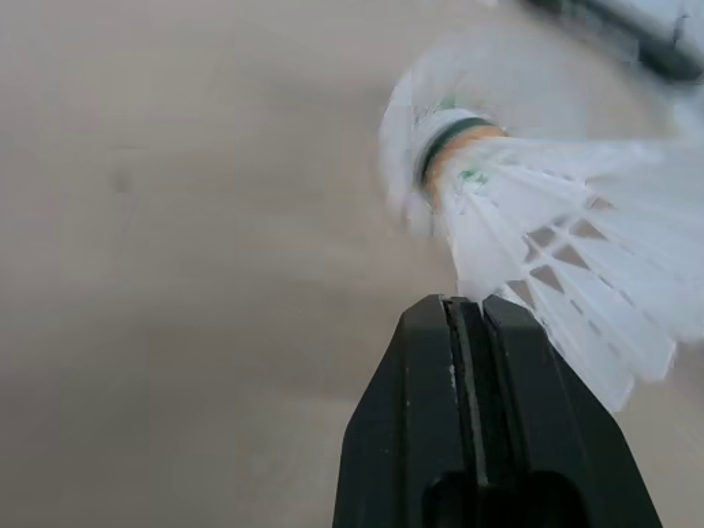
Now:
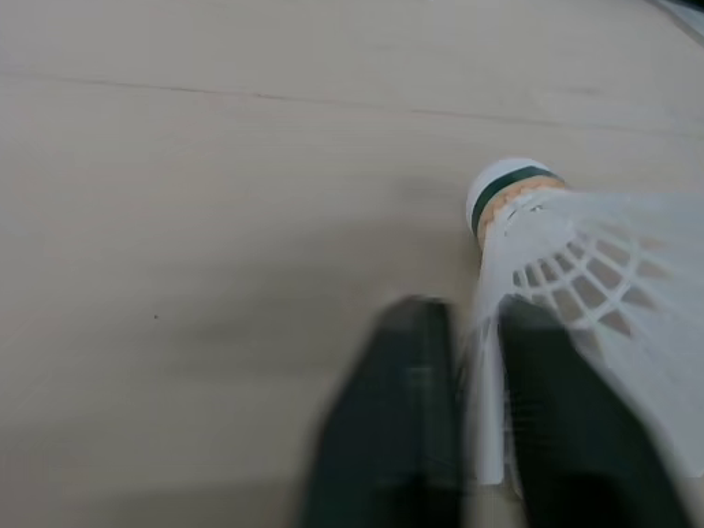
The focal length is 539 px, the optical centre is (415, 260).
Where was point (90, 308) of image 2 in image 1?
[185, 62]
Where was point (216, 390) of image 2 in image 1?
[251, 116]
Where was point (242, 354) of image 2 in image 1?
[267, 108]
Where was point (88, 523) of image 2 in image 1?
[182, 136]
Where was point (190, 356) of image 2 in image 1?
[238, 99]
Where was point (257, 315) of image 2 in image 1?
[278, 96]
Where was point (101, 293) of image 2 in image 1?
[191, 58]
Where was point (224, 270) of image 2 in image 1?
[261, 72]
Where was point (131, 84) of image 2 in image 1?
out of view
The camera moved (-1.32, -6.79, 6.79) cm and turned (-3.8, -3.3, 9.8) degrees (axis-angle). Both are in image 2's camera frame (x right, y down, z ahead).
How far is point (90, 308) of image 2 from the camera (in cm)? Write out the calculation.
Same point in image 1: (185, 62)
Lens distortion: small
Without the rotation = (185, 62) rotated by (3.8, 3.3, -9.8) degrees = (183, 66)
Disparity in y = 66 - 308 = -242 px
Pixels from centre = 66 - 260 = -194 px
Depth = (focal length · move down - pixels from centre · move ahead) / disparity = (539 · (-6.79) - (-194) · 6.79) / (-242) = (-3659.81 - (-1317.26)) / (-242) = -2342.55 / (-242) = 9.7 cm
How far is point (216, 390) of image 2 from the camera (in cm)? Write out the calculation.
Same point in image 1: (251, 116)
Lens distortion: small
Without the rotation = (251, 116) rotated by (3.8, 3.3, -9.8) degrees = (257, 108)
Disparity in y = 108 - 390 = -282 px
Pixels from centre = 108 - 260 = -152 px
Depth = (focal length · move down - pixels from centre · move ahead) / disparity = (539 · (-6.79) - (-152) · 6.79) / (-282) = (-3659.81 - (-1032.08)) / (-282) = -2627.73 / (-282) = 9.3 cm
